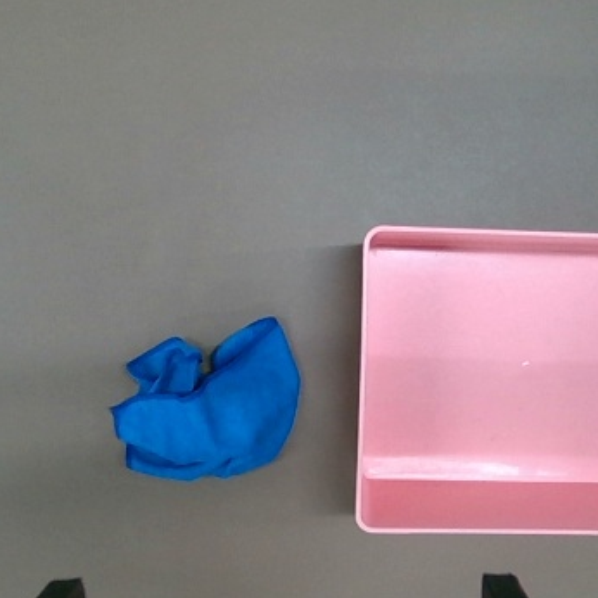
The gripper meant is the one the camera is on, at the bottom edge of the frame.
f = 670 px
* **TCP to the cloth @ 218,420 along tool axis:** 415 mm.
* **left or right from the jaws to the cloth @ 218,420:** Left.
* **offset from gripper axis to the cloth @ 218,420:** 81 mm to the left, 54 mm down.
